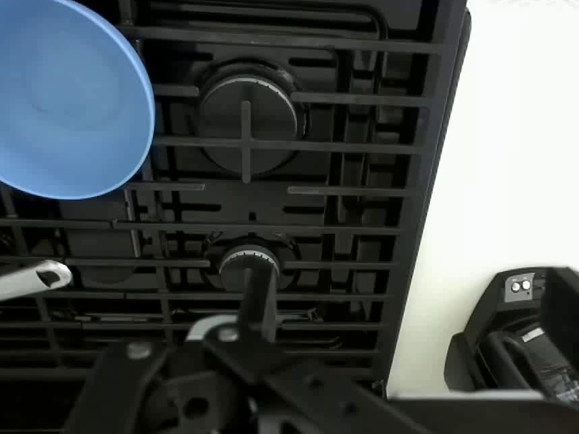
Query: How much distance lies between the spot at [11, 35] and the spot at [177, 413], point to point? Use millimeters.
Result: 431 mm
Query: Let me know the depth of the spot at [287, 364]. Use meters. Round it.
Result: 0.10 m
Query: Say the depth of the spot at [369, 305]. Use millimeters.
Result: 655 mm
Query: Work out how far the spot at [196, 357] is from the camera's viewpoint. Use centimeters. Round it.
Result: 11 cm
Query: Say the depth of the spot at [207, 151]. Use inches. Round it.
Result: 21 in
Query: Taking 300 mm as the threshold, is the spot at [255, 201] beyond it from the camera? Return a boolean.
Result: true
